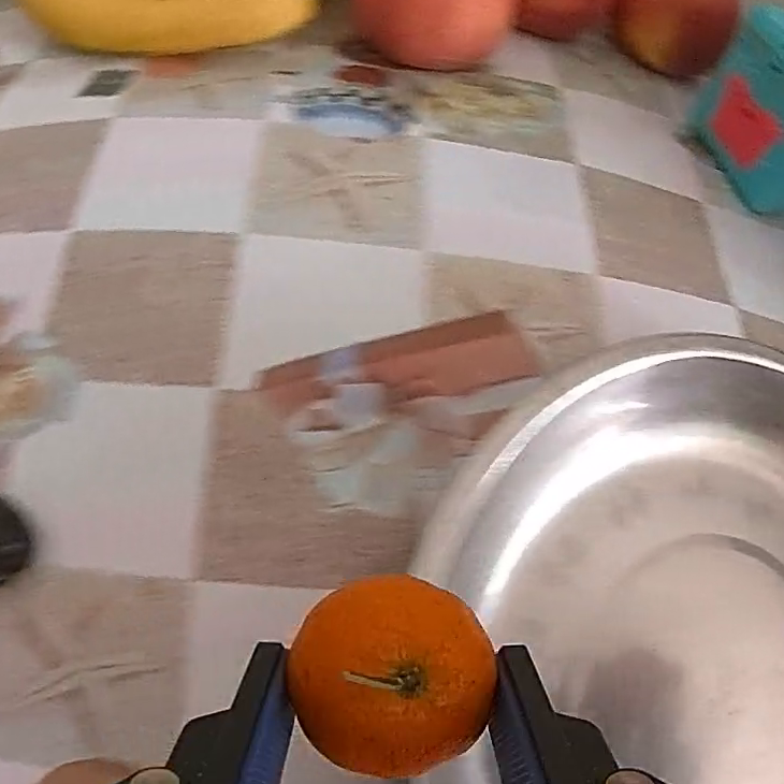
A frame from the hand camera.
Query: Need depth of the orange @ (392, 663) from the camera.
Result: 0.099 m
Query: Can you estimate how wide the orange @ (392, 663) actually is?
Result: 0.034 m
